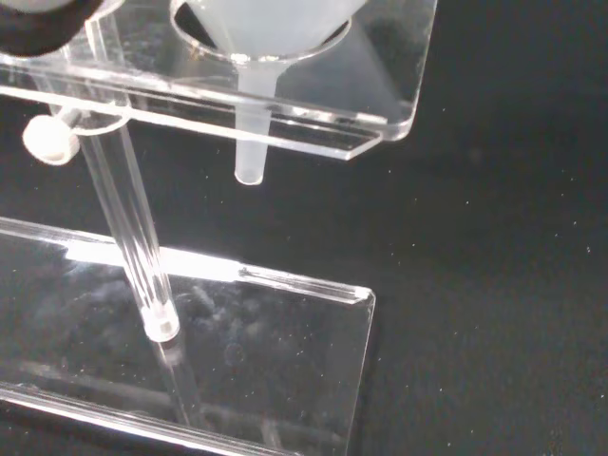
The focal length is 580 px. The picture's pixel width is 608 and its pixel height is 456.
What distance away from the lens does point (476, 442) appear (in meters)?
0.257

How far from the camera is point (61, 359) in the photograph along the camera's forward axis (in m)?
0.276

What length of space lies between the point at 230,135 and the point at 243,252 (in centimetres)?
20.0

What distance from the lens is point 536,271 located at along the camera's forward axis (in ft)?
1.056

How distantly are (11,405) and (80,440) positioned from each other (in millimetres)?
38

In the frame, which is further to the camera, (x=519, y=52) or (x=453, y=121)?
(x=519, y=52)

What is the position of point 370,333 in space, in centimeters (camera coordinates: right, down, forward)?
(3.2, 5.3, 29.1)

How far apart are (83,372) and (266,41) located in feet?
0.668

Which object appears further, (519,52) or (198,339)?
(519,52)

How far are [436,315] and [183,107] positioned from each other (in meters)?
0.209

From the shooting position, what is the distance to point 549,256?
329 millimetres

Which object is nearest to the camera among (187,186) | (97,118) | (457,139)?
(97,118)

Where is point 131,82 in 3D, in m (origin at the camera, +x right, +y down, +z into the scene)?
(-0.038, -0.032, 0.127)

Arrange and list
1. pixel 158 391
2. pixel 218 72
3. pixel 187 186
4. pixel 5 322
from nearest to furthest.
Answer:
pixel 218 72 < pixel 158 391 < pixel 5 322 < pixel 187 186

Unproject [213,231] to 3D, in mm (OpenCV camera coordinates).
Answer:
(-54, 1, 336)

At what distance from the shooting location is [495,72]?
0.451 m

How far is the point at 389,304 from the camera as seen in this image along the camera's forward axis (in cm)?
30.5

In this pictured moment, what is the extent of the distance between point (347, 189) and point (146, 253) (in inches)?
6.27

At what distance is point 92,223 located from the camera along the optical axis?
337mm

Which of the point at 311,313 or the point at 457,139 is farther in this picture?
the point at 457,139

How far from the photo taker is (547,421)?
0.867 feet

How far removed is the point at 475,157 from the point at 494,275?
9.8cm

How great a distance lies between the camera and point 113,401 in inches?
10.35
